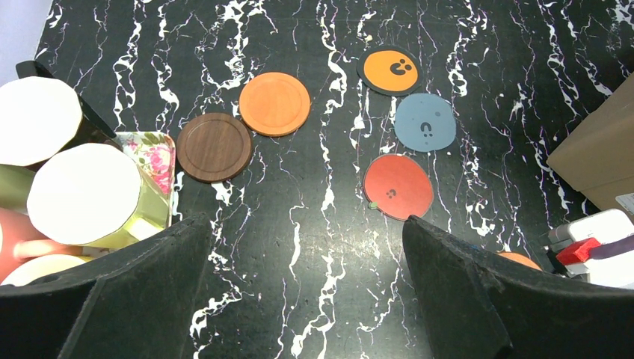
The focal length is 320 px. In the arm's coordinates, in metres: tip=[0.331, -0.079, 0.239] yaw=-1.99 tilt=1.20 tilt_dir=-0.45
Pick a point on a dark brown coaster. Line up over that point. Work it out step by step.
Dark brown coaster: at (214, 151)
Where the gripper would land: (291, 261)
Error right in the picture ≈ -0.095 m
Error up in the picture ≈ 0.126 m
Picture right, in the arm's axes = (cos(yaw), sin(yaw)) = (cos(-1.99), sin(-1.99)) = (-0.407, -0.913)
Picture up, in the arm's axes = (-sin(yaw), cos(yaw)) = (0.913, -0.407)
Move = error right · picture right + error up · picture up = -0.095 · (-0.407, -0.913) + 0.126 · (0.913, -0.407) = (0.154, 0.035) m
Goal = tip + move = (0.331, -0.079) + (0.154, 0.035) = (0.485, -0.044) m
Length of the move = √(0.154² + 0.035²) = 0.158 m
Lined up before the move (within 0.02 m)? 0.158 ≥ 0.02, so no
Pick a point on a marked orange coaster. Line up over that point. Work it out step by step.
Marked orange coaster: at (274, 96)
Where the gripper would land: (291, 261)
Error right in the picture ≈ -0.027 m
Error up in the picture ≈ 0.204 m
Picture right, in the arm's axes = (cos(yaw), sin(yaw)) = (cos(-1.99), sin(-1.99)) = (-0.407, -0.913)
Picture up, in the arm's axes = (-sin(yaw), cos(yaw)) = (0.913, -0.407)
Move = error right · picture right + error up · picture up = -0.027 · (-0.407, -0.913) + 0.204 · (0.913, -0.407) = (0.197, -0.058) m
Goal = tip + move = (0.331, -0.079) + (0.197, -0.058) = (0.528, -0.137) m
Length of the move = √(0.197² + (-0.058)²) = 0.205 m
Lined up before the move (within 0.02 m)? 0.205 ≥ 0.02, so no
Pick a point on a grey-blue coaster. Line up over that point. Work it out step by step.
Grey-blue coaster: at (423, 121)
Where the gripper would land: (291, 261)
Error right in the picture ≈ 0.169 m
Error up in the picture ≈ 0.180 m
Picture right, in the arm's axes = (cos(yaw), sin(yaw)) = (cos(-1.99), sin(-1.99)) = (-0.407, -0.913)
Picture up, in the arm's axes = (-sin(yaw), cos(yaw)) = (0.913, -0.407)
Move = error right · picture right + error up · picture up = 0.169 · (-0.407, -0.913) + 0.180 · (0.913, -0.407) = (0.096, -0.228) m
Goal = tip + move = (0.331, -0.079) + (0.096, -0.228) = (0.427, -0.307) m
Length of the move = √(0.096² + (-0.228)²) = 0.247 m
Lined up before the move (within 0.02 m)? 0.247 ≥ 0.02, so no
